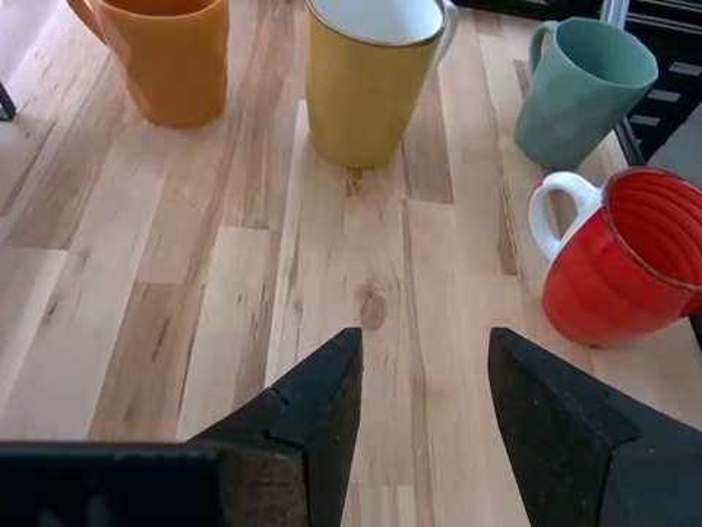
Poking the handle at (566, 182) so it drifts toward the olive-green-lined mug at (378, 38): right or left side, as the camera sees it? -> right
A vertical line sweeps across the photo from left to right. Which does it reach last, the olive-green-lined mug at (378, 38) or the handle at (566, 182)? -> the handle
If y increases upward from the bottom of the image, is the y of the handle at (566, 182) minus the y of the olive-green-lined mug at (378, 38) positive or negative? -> negative
